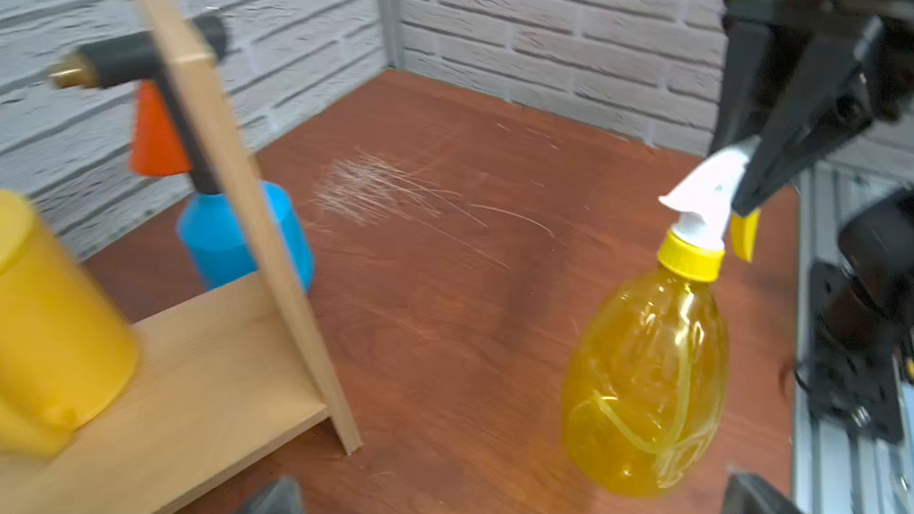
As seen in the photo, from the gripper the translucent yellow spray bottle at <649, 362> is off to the right.
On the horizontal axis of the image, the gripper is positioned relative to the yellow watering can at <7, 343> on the right.
